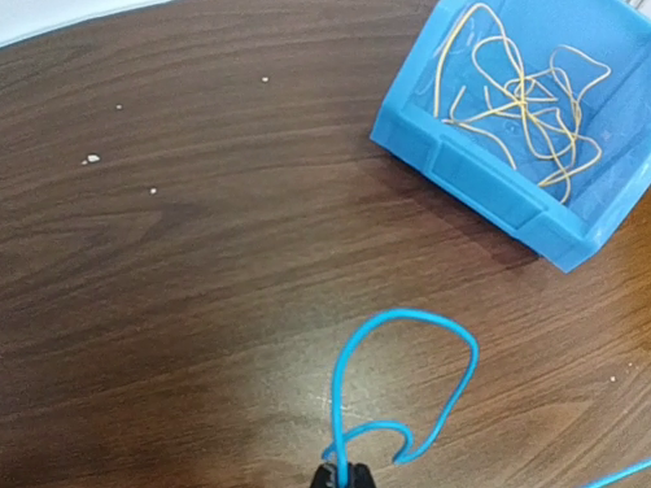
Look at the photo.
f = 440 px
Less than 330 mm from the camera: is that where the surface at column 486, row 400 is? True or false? True.
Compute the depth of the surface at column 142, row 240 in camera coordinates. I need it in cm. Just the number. 24.3
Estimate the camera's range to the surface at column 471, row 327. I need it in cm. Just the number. 24.6
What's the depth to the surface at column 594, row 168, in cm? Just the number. 26.7
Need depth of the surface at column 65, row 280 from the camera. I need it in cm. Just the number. 22.5
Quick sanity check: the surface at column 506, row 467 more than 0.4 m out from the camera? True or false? False.
